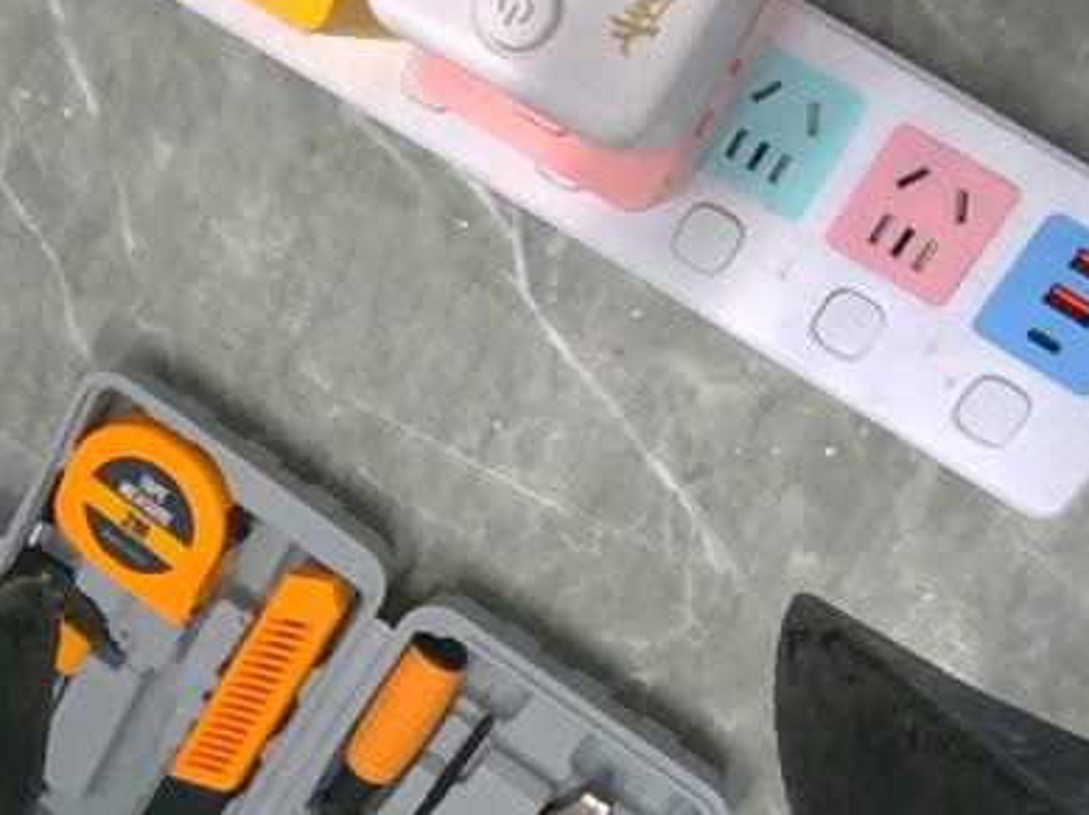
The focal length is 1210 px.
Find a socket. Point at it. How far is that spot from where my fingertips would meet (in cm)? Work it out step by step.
Where the fingertips would meet: at (414, 612), depth ≈ 14.9 cm
Socket: at (933, 203), depth ≈ 29.5 cm
Ahead = object depth - fingertip depth = 29.5 - 14.9 = 14.6 cm
Right of the fingertips ≈ 12.1 cm
Down from the fingertips ≈ -8.3 cm
Straight-line distance = √(ahead² + right² + down²) = √(14.6² + 12.1² + (-8.3)²) = 20.7 cm
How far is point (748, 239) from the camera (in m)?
0.310
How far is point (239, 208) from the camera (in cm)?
38.1
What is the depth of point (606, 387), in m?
0.364
